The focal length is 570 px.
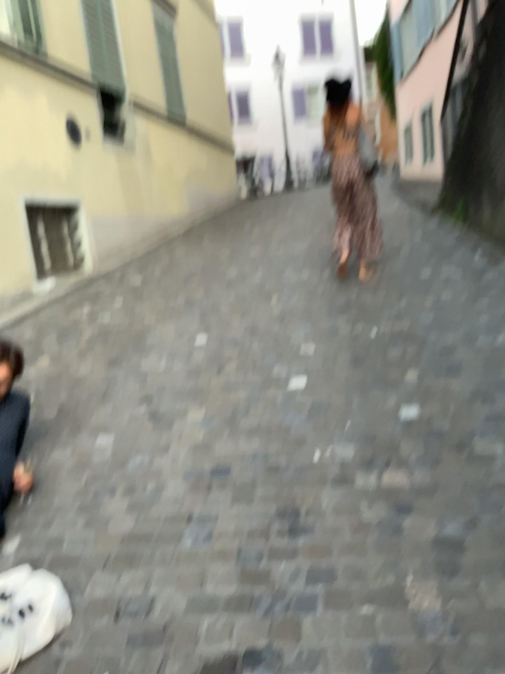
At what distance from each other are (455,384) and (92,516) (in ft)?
5.97

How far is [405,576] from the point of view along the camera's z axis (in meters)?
1.75

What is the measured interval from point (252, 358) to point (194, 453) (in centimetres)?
100

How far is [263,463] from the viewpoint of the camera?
235 cm

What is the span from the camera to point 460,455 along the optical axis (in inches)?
91.4

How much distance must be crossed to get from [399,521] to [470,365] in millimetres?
1297

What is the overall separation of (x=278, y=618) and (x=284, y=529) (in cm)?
40

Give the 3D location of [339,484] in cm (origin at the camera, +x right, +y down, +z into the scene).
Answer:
(34, 59, 218)

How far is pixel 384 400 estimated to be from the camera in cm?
277

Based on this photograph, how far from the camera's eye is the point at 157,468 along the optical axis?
2430mm

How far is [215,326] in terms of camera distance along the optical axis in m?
3.75

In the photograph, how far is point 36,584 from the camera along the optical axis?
5.63ft

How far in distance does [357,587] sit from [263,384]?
1454 mm

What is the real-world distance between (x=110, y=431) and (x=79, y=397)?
0.55m

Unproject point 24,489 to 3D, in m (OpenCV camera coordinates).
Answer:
(-0.87, 0.61, 2.16)

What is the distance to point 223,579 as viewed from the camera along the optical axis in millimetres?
1776

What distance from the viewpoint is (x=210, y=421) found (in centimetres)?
274

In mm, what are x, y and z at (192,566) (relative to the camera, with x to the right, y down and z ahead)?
(-193, 769, 1850)
